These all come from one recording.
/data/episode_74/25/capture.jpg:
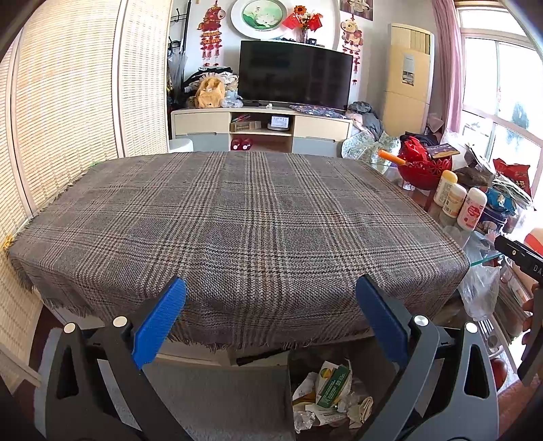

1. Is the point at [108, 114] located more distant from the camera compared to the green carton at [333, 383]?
yes
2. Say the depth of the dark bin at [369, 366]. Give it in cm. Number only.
30.0
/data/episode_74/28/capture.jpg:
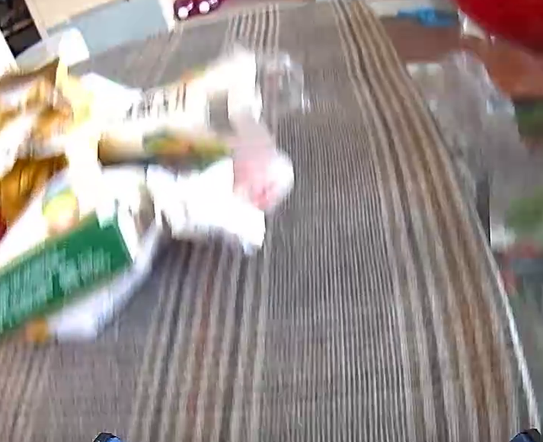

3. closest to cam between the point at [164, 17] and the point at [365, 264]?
point at [365, 264]
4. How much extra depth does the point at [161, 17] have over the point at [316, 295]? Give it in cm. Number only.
130.5
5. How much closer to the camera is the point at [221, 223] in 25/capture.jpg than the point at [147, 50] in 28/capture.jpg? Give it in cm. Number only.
22.5
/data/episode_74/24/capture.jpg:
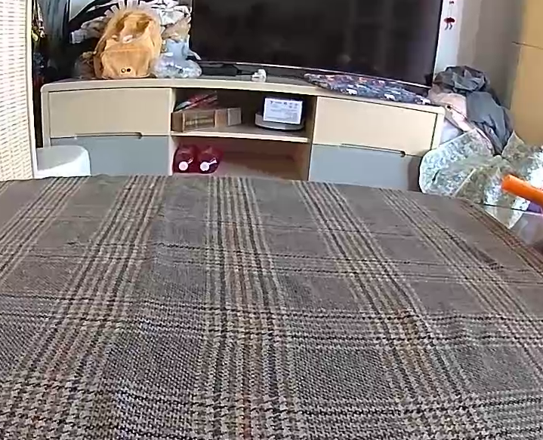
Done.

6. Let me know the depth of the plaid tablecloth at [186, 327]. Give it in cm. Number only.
31.8
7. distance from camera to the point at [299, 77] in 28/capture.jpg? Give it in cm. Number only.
38.5
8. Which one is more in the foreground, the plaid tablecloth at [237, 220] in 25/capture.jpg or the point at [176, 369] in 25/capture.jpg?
plaid tablecloth at [237, 220] in 25/capture.jpg
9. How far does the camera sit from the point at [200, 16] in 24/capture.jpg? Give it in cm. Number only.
184.2
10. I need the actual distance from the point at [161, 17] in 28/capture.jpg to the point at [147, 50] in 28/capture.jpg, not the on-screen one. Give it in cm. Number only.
113.8
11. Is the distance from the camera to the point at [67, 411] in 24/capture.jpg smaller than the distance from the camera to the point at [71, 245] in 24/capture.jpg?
yes
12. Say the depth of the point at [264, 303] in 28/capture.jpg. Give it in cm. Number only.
22.2
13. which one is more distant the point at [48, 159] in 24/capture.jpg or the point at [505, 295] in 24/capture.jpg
point at [48, 159] in 24/capture.jpg
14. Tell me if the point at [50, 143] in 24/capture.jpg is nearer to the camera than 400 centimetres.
yes
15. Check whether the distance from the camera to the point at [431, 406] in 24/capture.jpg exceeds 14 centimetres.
yes
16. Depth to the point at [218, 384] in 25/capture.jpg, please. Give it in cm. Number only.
38.6
